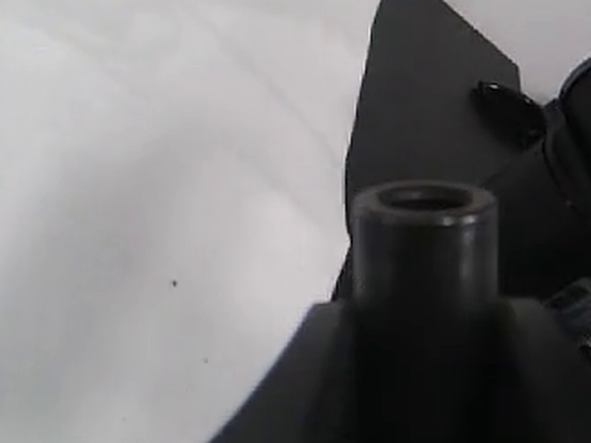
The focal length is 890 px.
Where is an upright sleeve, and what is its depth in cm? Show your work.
Pixel: (425, 290)
Edge pixels: (353, 332), (497, 332)
Size in pixels = 497 − 353 = 144 px
Physical size ≈ 1.7 cm
Depth = focal length × physical size / size in pixels = 890 × 1.7 / 144 = 10.5 cm
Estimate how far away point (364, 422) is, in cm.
10.9
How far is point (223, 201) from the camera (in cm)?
38.7
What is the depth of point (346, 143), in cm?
49.1
